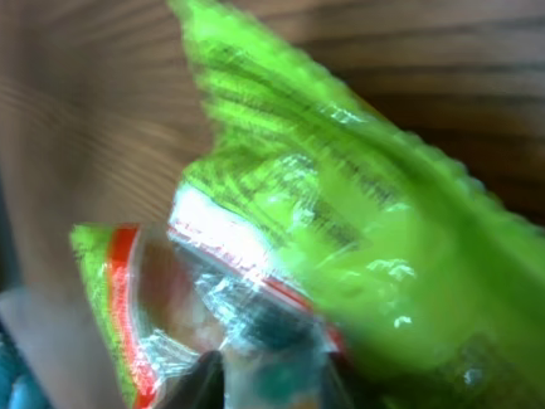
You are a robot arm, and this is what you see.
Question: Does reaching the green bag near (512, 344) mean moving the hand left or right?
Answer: right

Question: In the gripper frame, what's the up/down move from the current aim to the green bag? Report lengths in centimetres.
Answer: 2.2 cm up

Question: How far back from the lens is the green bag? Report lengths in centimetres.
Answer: ~7.2 cm

